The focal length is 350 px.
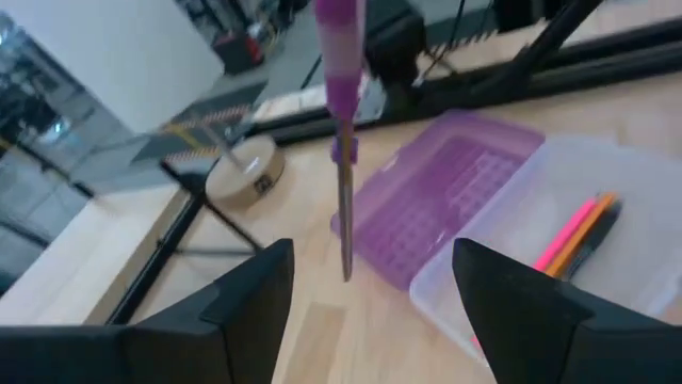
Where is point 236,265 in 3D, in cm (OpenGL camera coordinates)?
(-14.7, -9.6, -47.0)

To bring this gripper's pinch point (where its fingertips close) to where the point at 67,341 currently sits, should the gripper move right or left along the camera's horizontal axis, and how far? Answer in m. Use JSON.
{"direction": "left", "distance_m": 0.039}

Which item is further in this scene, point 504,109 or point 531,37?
point 531,37

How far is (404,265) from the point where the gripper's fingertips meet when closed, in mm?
244

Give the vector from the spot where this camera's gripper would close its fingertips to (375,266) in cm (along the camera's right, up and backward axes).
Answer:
(2.2, -5.4, -24.4)

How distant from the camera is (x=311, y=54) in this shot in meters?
3.119

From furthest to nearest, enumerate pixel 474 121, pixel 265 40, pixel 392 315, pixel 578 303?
pixel 265 40, pixel 474 121, pixel 392 315, pixel 578 303

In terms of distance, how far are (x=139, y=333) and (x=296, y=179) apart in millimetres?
505

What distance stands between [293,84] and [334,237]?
104.12 inches

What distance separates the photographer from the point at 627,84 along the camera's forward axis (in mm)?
375

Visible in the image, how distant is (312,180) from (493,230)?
0.915 ft

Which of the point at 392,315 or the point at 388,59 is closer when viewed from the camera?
the point at 392,315

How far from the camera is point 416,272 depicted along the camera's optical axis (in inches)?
13.04

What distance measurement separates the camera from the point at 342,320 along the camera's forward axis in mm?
338

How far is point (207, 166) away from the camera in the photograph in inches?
25.26

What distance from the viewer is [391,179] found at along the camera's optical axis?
1.356 ft

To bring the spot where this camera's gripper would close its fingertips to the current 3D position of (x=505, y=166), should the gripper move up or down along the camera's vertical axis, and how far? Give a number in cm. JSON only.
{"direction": "up", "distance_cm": 4.9}

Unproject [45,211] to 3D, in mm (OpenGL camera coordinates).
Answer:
(-2387, -136, -2730)

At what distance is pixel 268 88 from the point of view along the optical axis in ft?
10.091

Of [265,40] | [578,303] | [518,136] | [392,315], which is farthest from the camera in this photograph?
[265,40]

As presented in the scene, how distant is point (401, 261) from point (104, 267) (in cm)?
28.2

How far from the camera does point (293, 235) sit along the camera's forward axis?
0.456m

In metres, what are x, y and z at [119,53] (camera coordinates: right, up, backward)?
(-0.257, 0.162, -0.392)

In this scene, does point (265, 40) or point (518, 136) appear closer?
point (518, 136)

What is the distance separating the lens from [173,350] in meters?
0.046

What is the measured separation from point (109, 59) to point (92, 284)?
25.5 cm

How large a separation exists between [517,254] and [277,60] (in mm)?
3550
